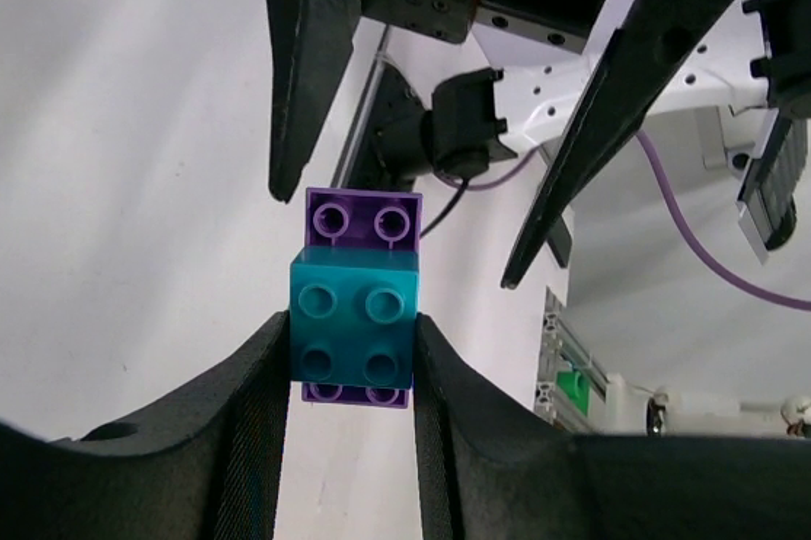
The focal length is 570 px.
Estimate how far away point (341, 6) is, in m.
0.175
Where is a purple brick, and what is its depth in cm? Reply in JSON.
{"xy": [342, 216], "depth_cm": 15.0}
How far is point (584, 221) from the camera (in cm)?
123.2
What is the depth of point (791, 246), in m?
1.142
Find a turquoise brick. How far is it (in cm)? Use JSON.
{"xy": [353, 296], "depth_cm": 13.7}
